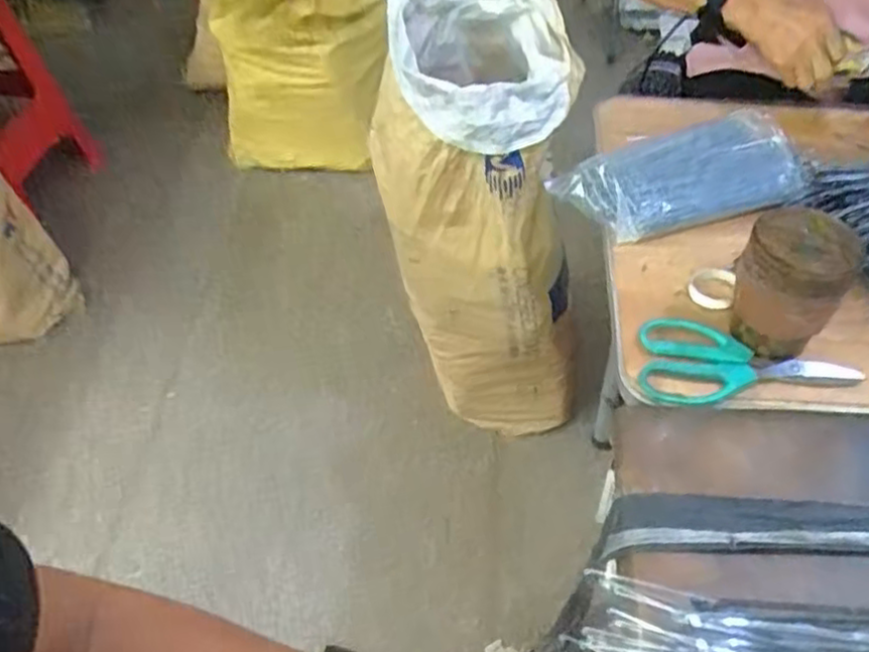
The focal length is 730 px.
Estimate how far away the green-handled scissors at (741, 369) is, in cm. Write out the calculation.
Edges: (640, 370), (865, 377)
Physical size across the line of sight ≈ 19.3 cm
Apparent size = √((865 - 640)² + (377 - 370)²) = 225 px
Distance = focal length × physical size / apparent size = 730 × 19.3 / 225 = 62.6 cm
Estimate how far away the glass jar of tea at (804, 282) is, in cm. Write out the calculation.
Edges: (798, 205), (798, 356)
Physical size across the line of sight ≈ 12.7 cm
Apparent size = 356 - 205 = 151 px
Distance = focal length × physical size / apparent size = 730 × 12.7 / 151 = 61.4 cm
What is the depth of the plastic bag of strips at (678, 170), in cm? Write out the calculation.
Edges: (559, 199), (789, 140)
Physical size across the line of sight ≈ 24.4 cm
Apparent size = √((789 - 559)² + (199 - 140)²) = 237 px
Distance = focal length × physical size / apparent size = 730 × 24.4 / 237 = 75.2 cm
